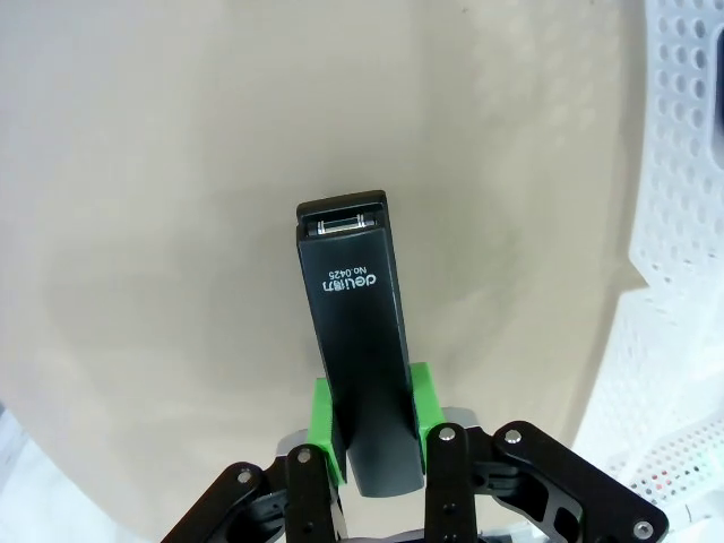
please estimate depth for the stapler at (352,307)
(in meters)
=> The depth is 0.123 meters.
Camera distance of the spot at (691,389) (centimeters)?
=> Around 25.9 centimeters.
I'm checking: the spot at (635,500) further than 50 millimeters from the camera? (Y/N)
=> Y.
